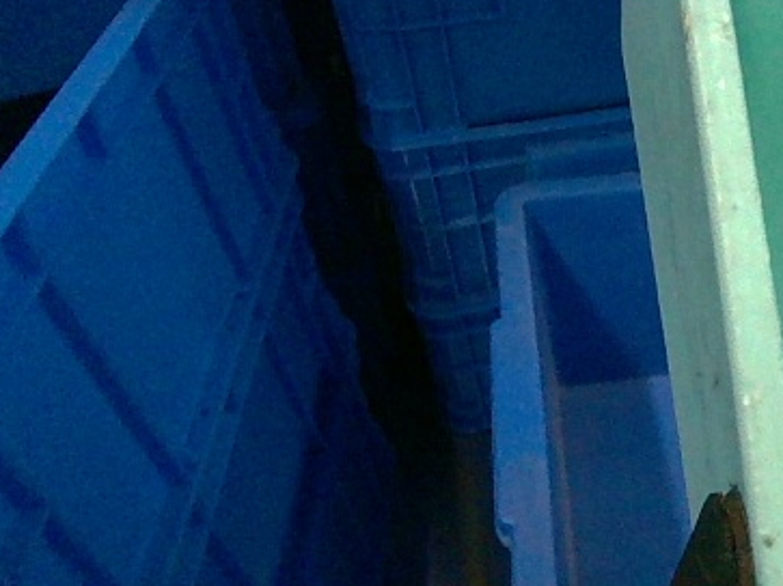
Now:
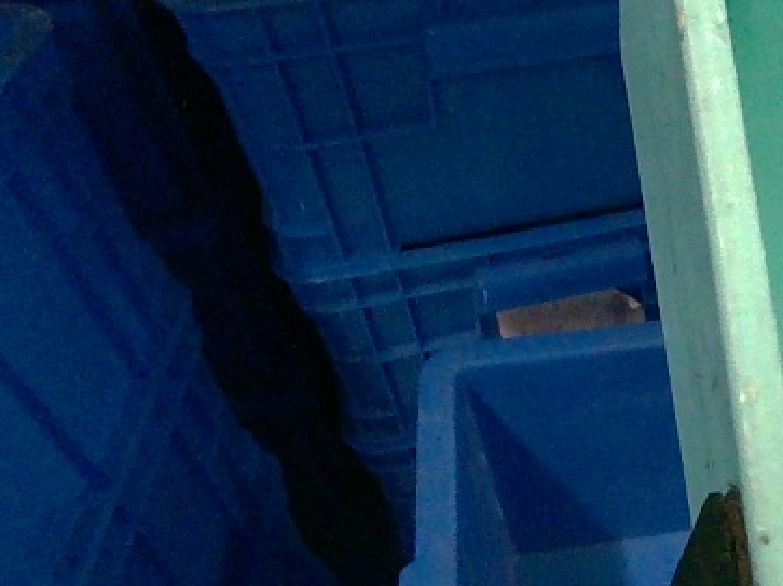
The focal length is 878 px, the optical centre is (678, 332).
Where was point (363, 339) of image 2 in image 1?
[431, 207]
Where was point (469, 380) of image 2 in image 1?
[534, 212]
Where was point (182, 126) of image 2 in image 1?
[292, 16]
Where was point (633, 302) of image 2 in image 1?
hidden
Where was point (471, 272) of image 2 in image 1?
[526, 150]
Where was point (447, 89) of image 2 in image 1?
out of view
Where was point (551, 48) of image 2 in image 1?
out of view
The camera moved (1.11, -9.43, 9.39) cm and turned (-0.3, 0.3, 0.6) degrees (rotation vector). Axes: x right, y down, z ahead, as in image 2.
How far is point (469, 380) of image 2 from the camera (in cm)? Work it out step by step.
Match in image 1: (534, 212)
Lens distortion: small
Corrected for the turn = (534, 212) rotated by (0.3, -0.3, -0.6) degrees = (528, 209)
Shift in y = 209 - 380 = -171 px
Pixels from centre = 209 - 332 = -123 px
Depth = (focal length · move down - pixels from centre · move ahead) / shift = (878 · (-9.43) - (-123) · 9.39) / (-171) = (-8279.54 - (-1154.97)) / (-171) = -7124.57 / (-171) = 41.7 cm
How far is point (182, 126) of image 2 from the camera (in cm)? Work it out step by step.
Match in image 1: (292, 16)
Lens distortion: small
Corrected for the turn = (292, 16) rotated by (0.3, -0.3, -0.6) degrees = (282, 14)
Shift in y = 14 - 126 = -112 px
Pixels from centre = 14 - 332 = -318 px
Depth = (focal length · move down - pixels from centre · move ahead) / shift = (878 · (-9.43) - (-318) · 9.39) / (-112) = (-8279.54 - (-2986.02)) / (-112) = -5293.52 / (-112) = 47.3 cm
